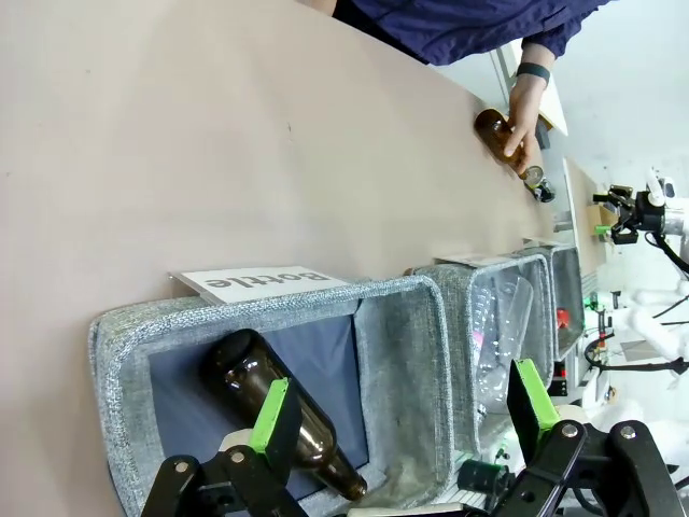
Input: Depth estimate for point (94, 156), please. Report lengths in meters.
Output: 0.219 metres
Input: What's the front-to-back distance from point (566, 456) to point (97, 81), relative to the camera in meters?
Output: 0.137 metres
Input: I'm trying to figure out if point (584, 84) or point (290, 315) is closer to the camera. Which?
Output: point (290, 315)
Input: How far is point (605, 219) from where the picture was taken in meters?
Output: 2.036 metres
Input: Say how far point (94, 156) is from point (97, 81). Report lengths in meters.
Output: 0.061 metres
